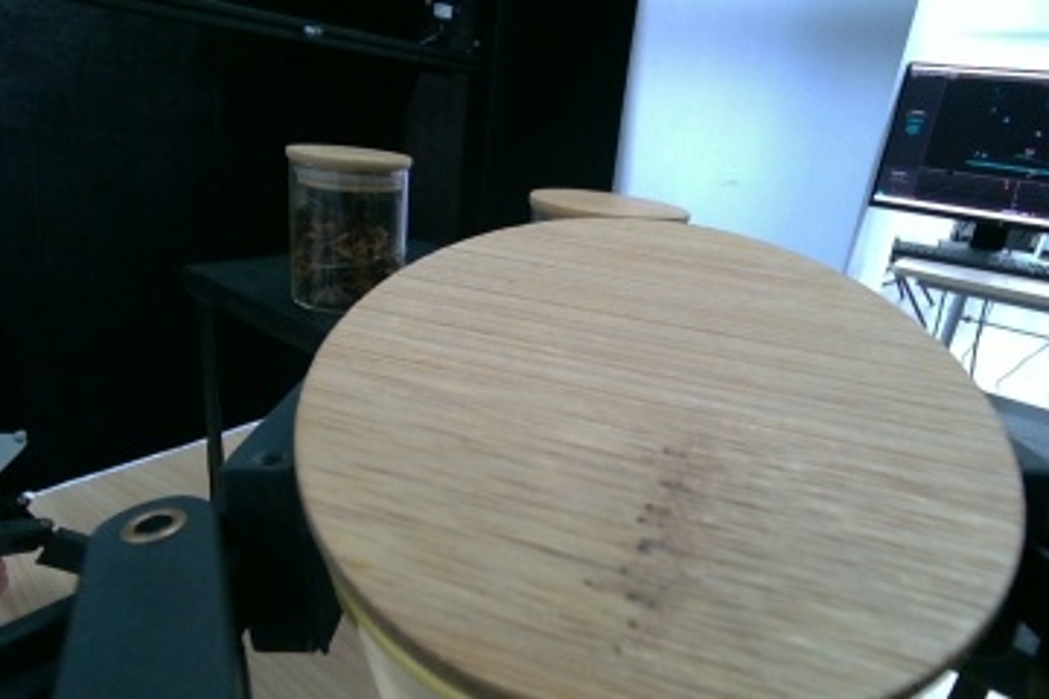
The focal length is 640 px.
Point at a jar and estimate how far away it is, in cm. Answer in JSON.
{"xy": [348, 182], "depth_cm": 33.2}
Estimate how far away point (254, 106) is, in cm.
125.6
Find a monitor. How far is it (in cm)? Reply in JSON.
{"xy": [1021, 149], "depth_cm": 151.2}
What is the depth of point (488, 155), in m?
1.655
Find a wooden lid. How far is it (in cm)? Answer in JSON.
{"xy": [555, 202], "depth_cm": 25.3}
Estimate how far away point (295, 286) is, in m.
0.357
